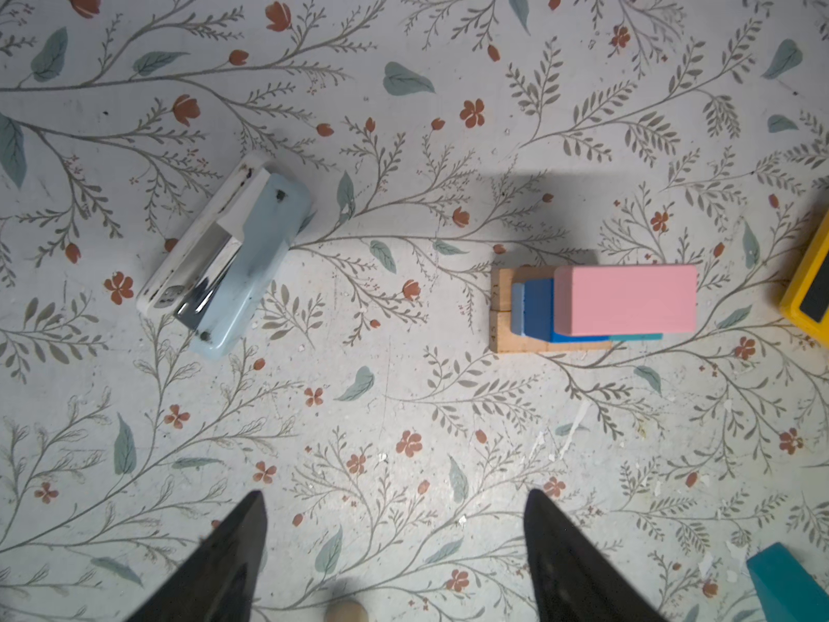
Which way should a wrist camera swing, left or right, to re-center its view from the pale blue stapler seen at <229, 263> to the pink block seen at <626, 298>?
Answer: right
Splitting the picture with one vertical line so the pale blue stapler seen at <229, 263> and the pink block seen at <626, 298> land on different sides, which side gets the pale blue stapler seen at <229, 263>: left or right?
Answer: left
